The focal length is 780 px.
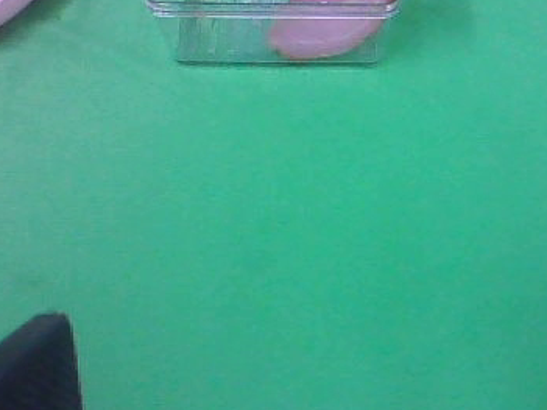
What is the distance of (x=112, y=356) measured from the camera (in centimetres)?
34.6

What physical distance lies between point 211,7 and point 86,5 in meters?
0.109

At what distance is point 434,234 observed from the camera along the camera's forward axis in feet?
1.202

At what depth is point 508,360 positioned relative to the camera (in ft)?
1.092

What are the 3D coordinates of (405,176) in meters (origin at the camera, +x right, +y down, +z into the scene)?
(0.066, -0.014, 0.384)

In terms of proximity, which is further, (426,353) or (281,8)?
(281,8)

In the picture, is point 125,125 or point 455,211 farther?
point 125,125

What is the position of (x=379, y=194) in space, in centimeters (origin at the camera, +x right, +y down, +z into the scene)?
(5.2, -0.5, 38.0)

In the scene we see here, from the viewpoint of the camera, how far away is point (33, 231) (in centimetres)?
38.1

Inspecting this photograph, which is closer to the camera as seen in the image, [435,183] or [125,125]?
[435,183]

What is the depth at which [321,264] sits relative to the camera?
36.2cm

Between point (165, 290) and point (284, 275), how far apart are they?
5.4 cm

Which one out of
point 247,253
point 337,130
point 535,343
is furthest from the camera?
point 337,130

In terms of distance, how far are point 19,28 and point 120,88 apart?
0.260 feet

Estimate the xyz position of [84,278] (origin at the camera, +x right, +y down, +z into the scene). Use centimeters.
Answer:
(-8.6, 3.3, 36.7)

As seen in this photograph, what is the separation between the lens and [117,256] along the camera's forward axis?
1.218 ft

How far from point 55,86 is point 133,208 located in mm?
94

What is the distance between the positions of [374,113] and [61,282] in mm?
176

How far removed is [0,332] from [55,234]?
51 mm

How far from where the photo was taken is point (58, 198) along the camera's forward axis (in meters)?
0.390

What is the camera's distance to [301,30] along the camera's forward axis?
399 mm

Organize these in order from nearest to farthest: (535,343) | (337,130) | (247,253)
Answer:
(535,343)
(247,253)
(337,130)

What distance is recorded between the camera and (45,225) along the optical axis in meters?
0.383
